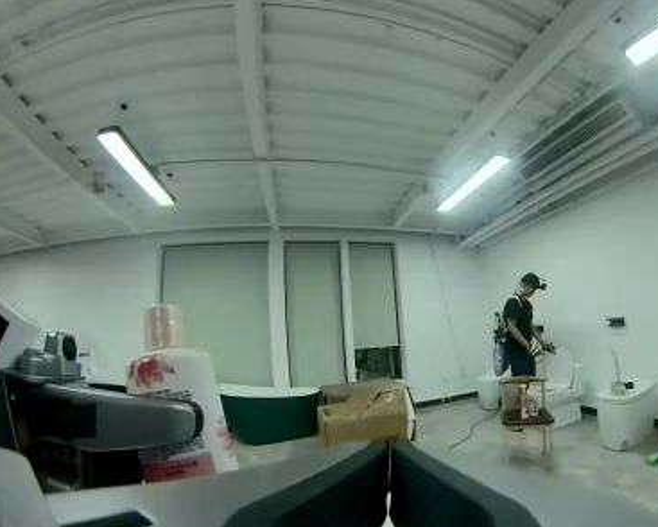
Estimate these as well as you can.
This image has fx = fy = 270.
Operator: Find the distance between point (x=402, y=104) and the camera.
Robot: Estimated at 202.3 cm.
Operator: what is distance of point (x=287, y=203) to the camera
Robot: Roughly 368.3 cm from the viewpoint.
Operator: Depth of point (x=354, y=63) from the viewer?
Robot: About 169.9 cm from the camera.
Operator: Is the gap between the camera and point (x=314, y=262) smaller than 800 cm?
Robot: yes
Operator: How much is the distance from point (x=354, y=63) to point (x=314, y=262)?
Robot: About 271.0 cm, straight-line.
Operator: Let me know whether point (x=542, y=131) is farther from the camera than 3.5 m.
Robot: no
